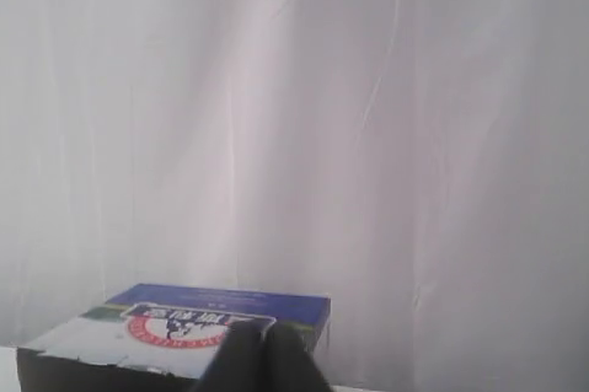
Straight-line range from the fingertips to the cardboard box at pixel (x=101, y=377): 42.4 cm.
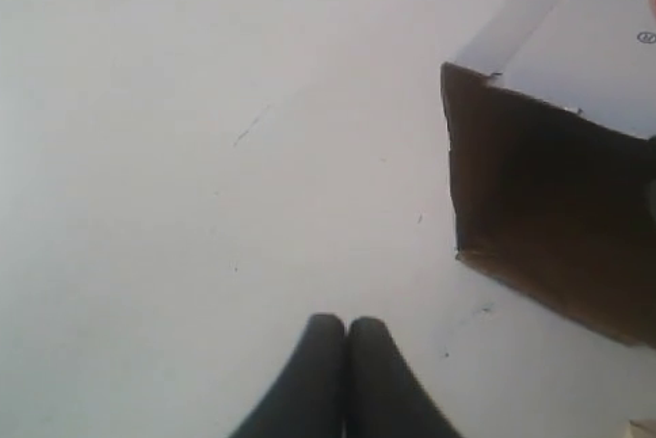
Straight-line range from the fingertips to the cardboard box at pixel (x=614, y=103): 18.3 cm.
